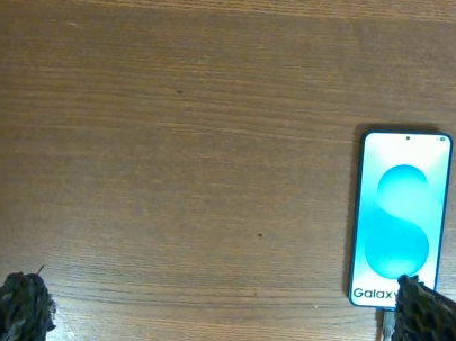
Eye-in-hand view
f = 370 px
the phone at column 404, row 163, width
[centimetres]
About 8 centimetres

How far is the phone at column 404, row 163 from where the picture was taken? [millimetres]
About 313 millimetres

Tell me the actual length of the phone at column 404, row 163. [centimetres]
About 16 centimetres

